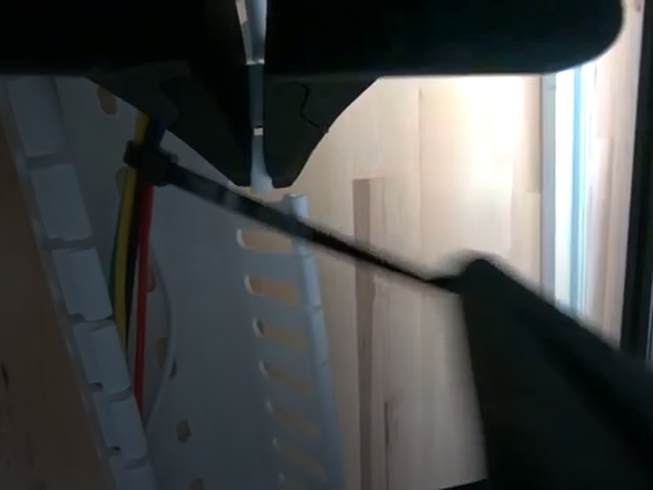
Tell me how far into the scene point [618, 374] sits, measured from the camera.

0.087 metres

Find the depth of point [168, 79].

0.057 metres

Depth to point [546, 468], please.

0.090 metres

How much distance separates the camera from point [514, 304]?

0.106 metres

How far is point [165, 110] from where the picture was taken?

0.065 metres

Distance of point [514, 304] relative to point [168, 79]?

0.089 metres

